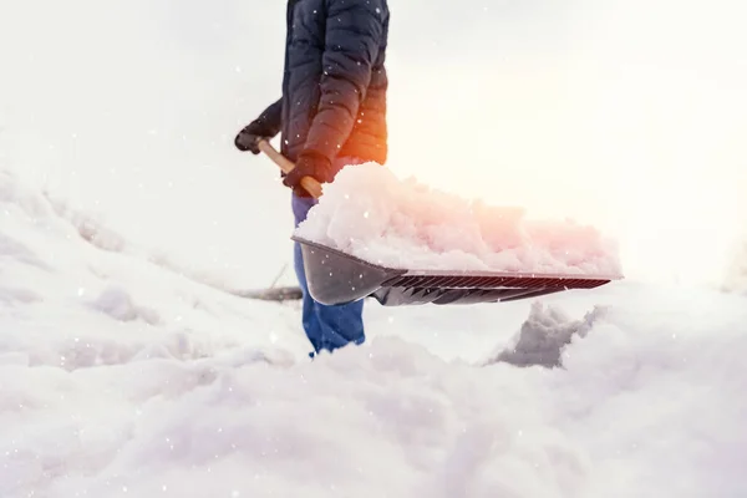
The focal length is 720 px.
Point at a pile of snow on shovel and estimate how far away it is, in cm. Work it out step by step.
Position in the image: (447, 230)
Endpoints: (313, 208), (616, 258)
Size in pixels = √((616 − 313)² + (258 − 208)²) = 307 px
Physical size ≈ 50.8 cm
Depth = focal length × physical size / size in pixels = 720 × 50.8 / 307 = 119.1 cm
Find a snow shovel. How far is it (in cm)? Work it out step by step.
Position in the image: (415, 284)
Endpoints: (293, 239), (616, 279)
Size in pixels = √((616 − 293)² + (279 − 239)²) = 325 px
Physical size ≈ 57.2 cm
Depth = focal length × physical size / size in pixels = 720 × 57.2 / 325 = 126.7 cm
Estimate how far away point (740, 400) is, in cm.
96.7
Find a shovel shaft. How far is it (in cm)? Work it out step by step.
Position in the image: (289, 167)
Endpoints: (259, 141), (320, 194)
Size in pixels = √((320 − 259)² + (194 − 141)²) = 81 px
Physical size ≈ 18.7 cm
Depth = focal length × physical size / size in pixels = 720 × 18.7 / 81 = 166.2 cm
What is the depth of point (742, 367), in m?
1.011
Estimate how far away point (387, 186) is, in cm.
117.8
